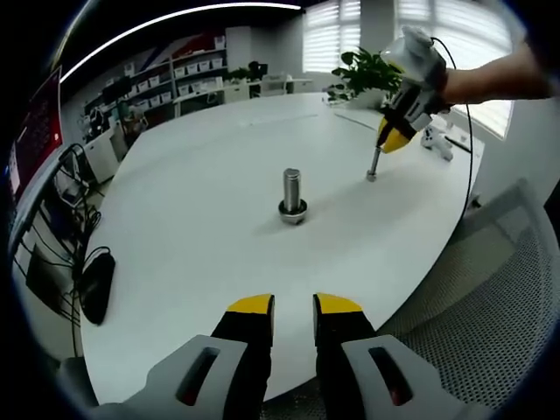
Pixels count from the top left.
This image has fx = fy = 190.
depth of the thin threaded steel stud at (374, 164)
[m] 0.29 m or so.
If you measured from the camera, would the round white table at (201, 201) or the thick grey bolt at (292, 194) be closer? The thick grey bolt.
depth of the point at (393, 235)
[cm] Close to 22 cm.
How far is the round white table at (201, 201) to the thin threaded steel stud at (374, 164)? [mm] Estimated: 298 mm.
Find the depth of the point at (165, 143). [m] Estimated at 0.51 m.
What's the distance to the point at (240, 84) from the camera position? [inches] About 102 in from the camera.
